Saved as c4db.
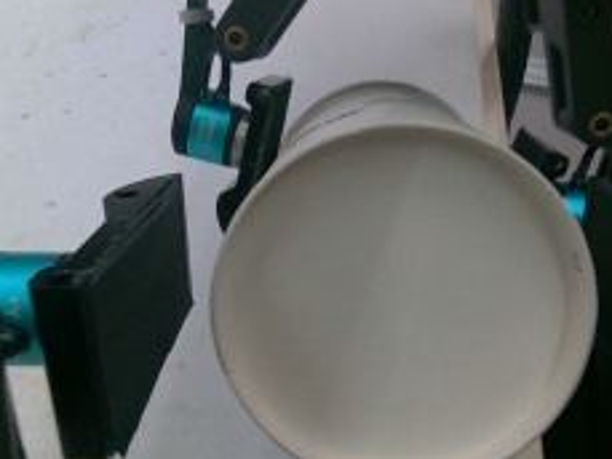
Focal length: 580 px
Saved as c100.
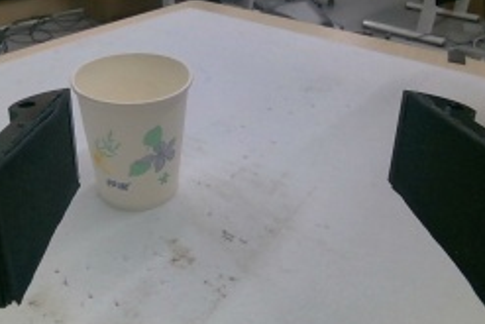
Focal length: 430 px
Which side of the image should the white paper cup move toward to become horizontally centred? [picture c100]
Right
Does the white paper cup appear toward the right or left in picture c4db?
Right
